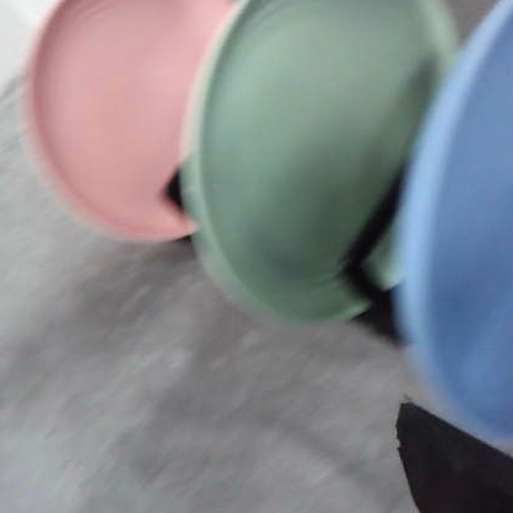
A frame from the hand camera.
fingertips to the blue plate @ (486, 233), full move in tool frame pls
4.9 inches to the right, 0.4 inches up and 4.9 inches forward
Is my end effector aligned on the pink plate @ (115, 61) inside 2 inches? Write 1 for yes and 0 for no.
0
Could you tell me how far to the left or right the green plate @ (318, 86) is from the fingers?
2.8 inches to the right
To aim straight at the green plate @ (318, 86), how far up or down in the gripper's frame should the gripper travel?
2.6 inches up
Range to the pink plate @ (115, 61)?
approx. 16.8 inches
